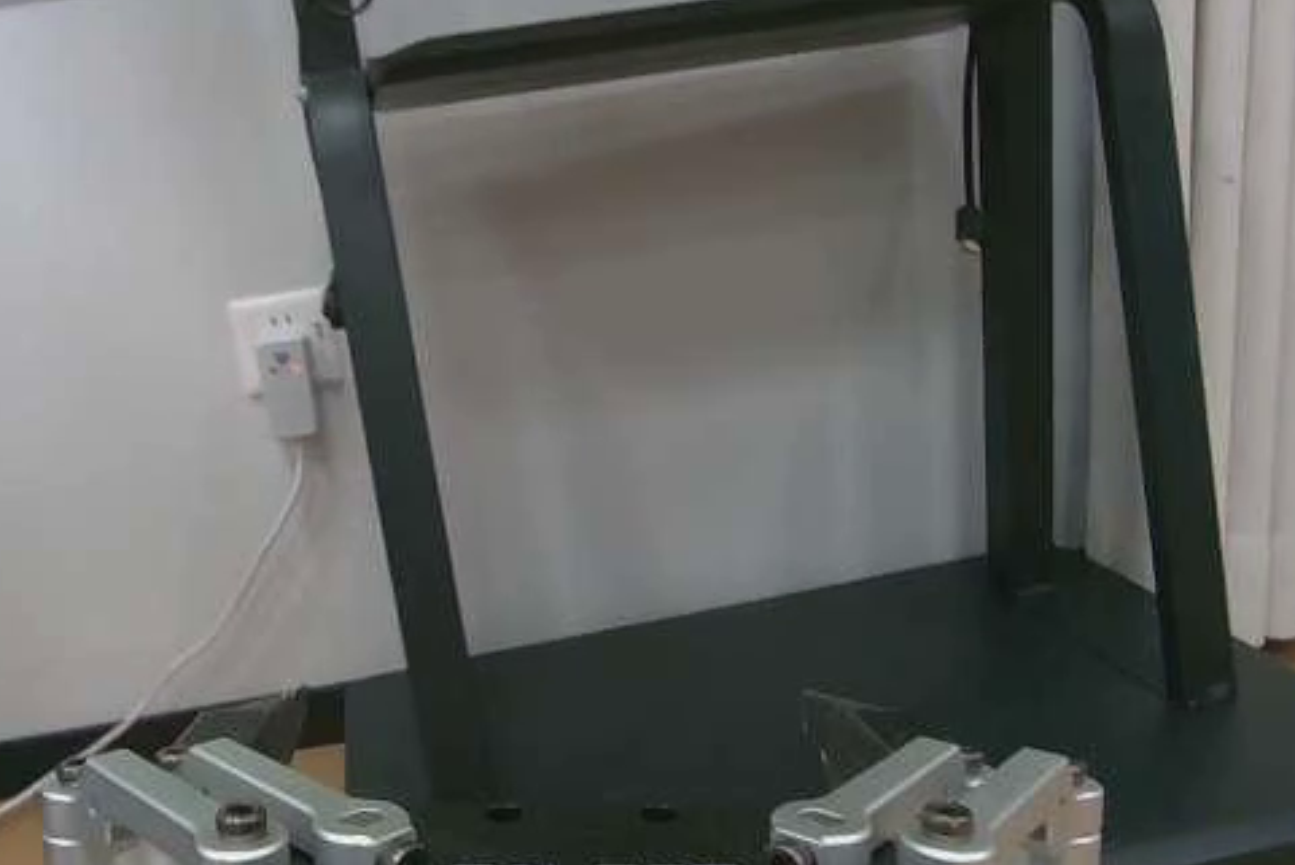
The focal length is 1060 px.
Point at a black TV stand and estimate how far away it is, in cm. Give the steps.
Pixel: (1237, 766)
Endpoints: (360, 386), (1191, 309)
Size in pixels = √((1191 − 360)² + (386 − 309)²) = 835 px
True size ≈ 55.0 cm
Distance = focal length × true size / size in pixels = 1060 × 55.0 / 835 = 69.8 cm
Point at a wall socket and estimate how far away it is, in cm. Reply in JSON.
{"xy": [267, 316], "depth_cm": 90.0}
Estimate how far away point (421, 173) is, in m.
0.88
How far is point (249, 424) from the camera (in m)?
0.93
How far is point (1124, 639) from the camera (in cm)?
82.1
